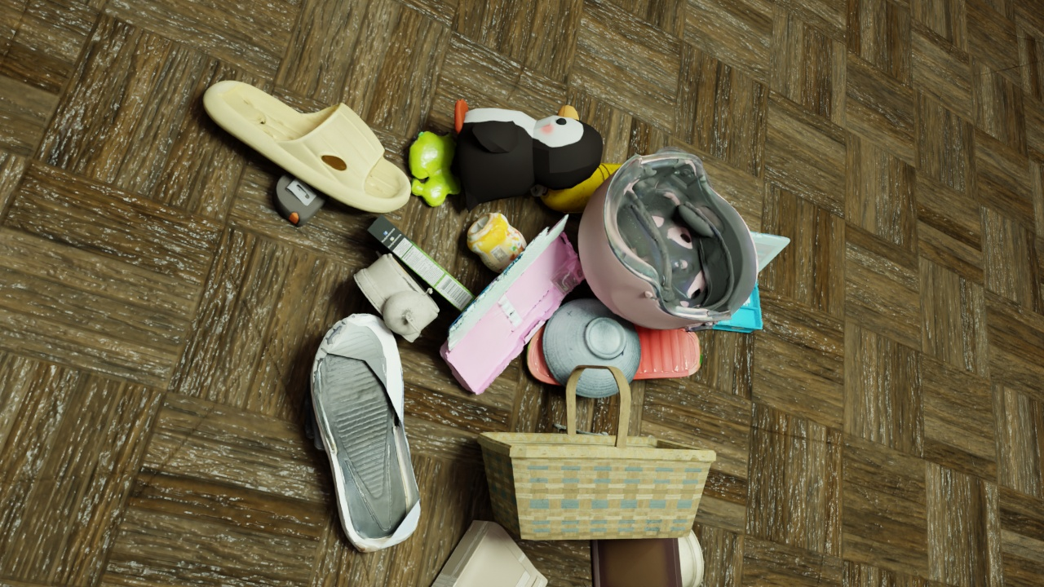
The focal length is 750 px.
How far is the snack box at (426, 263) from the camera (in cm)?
91.7
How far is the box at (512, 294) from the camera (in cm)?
93.0
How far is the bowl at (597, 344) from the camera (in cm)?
96.4
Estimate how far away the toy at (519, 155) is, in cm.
97.3
